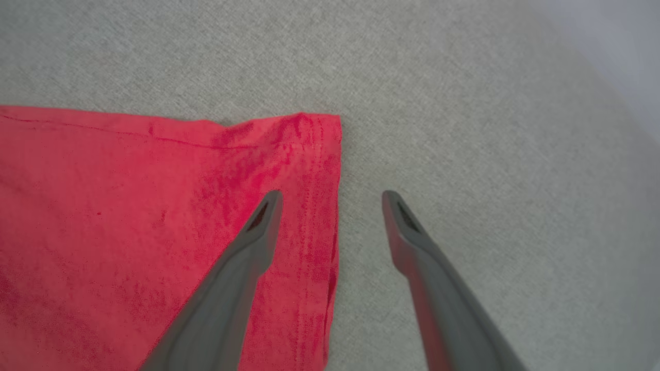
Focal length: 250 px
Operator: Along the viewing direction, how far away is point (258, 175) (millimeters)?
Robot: Estimated at 148 millimeters.
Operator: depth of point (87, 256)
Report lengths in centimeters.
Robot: 14.0 centimeters from the camera.
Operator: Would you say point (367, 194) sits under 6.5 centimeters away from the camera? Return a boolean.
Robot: false
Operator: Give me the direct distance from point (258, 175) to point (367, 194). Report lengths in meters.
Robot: Looks like 0.068 meters.
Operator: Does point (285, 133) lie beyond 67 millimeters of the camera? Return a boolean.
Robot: true
